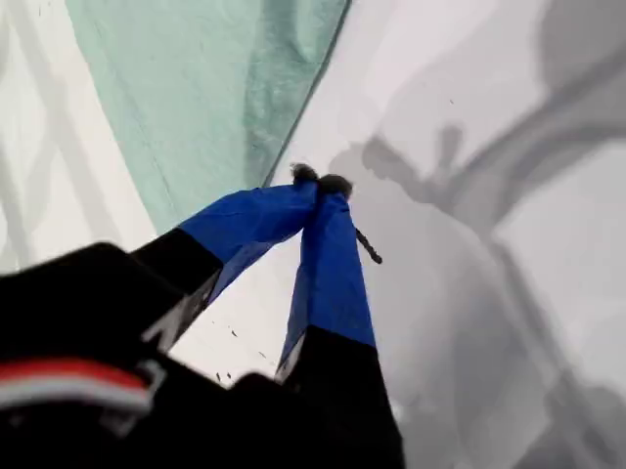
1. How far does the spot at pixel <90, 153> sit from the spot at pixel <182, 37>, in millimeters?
Around 128 mm.
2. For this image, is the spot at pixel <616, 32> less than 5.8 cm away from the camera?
No.
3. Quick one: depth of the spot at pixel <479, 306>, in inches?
Around 6.7 in.
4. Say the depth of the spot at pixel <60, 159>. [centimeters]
Around 36.4 cm.
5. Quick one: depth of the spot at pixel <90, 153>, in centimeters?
Around 33.3 cm.
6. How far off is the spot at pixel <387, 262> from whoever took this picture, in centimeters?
Around 19.1 cm.
